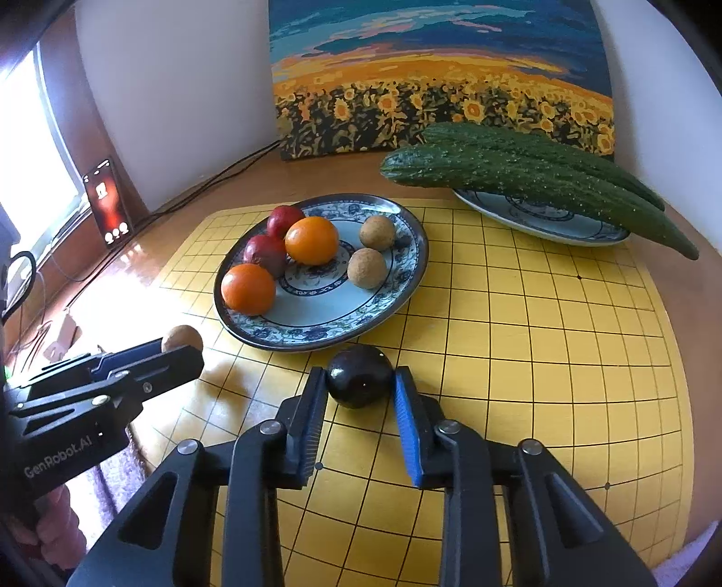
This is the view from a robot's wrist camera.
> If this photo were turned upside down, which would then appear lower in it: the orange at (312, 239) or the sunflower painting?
The sunflower painting
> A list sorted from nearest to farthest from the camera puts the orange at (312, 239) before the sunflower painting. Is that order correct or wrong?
Correct
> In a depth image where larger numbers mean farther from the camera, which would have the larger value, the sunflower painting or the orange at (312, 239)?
The sunflower painting
